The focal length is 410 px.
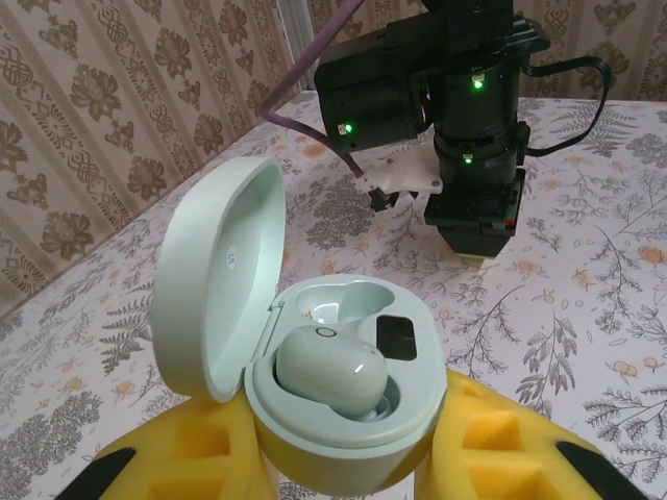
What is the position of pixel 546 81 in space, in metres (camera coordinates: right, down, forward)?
(0.339, -0.273, 0.651)

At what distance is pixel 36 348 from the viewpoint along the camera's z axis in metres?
0.43

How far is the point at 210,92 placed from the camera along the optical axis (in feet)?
2.28

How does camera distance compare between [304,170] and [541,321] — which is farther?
[304,170]

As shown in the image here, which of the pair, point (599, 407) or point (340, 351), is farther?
point (599, 407)

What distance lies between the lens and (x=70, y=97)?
1.708ft

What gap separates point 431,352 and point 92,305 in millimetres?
487

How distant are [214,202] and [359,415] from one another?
1.71 inches

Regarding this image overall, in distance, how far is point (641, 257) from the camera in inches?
14.11

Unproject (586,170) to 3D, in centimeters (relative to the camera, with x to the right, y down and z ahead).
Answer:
(28.7, -9.3, 46.3)

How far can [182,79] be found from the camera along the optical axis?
648 millimetres

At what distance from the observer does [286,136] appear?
27.12 inches

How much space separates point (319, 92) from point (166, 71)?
468mm

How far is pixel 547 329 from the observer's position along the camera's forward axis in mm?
325

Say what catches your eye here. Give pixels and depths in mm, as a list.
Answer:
- seated earbud (328, 375): 70 mm

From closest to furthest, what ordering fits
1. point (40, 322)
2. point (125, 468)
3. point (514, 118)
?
point (125, 468) → point (514, 118) → point (40, 322)

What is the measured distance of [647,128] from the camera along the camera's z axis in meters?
0.50

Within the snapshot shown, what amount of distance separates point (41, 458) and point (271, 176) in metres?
0.38
